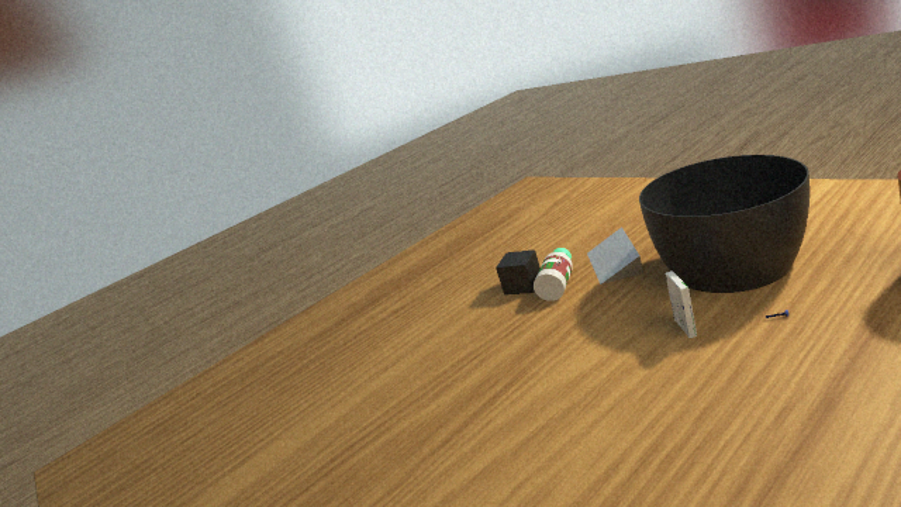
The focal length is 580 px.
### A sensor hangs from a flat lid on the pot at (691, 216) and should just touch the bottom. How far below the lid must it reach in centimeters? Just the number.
11

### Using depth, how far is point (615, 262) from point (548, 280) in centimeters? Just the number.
11

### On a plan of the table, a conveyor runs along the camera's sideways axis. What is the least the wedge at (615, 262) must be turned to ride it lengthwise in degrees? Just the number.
87

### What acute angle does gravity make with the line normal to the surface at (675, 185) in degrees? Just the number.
87

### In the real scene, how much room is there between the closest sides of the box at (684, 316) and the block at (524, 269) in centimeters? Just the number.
23

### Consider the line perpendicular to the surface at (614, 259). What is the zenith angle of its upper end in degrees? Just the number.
25

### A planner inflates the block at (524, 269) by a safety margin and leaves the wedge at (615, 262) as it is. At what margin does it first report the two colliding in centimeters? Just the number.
8

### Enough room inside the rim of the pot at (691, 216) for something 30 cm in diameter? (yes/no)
no

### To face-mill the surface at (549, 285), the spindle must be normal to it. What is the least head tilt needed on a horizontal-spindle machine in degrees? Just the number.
0

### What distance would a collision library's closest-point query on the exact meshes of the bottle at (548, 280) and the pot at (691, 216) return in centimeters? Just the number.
13

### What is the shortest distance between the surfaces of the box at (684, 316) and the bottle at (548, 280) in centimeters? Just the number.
16

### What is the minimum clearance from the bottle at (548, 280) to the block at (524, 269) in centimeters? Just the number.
1

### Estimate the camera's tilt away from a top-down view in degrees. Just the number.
69

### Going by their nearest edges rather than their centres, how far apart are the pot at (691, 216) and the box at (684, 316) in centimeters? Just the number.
4

